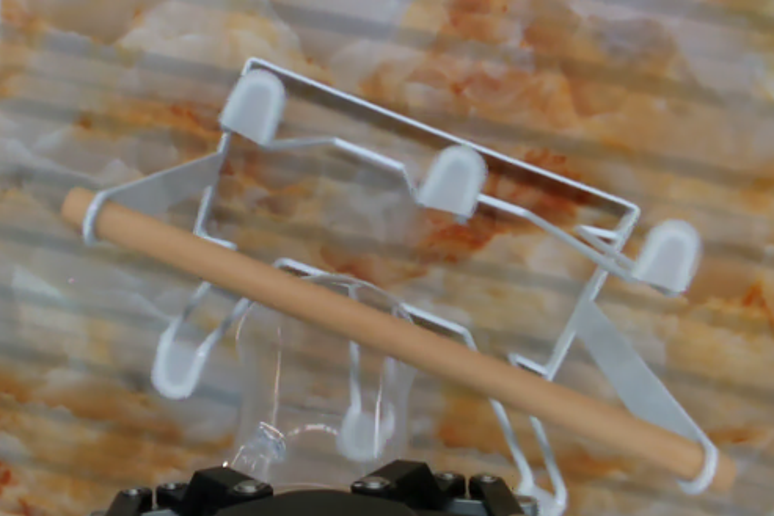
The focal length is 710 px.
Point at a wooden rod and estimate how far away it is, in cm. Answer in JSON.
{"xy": [376, 328], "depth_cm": 24.8}
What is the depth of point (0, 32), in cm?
42.1
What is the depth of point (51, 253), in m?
0.46
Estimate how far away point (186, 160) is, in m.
0.43
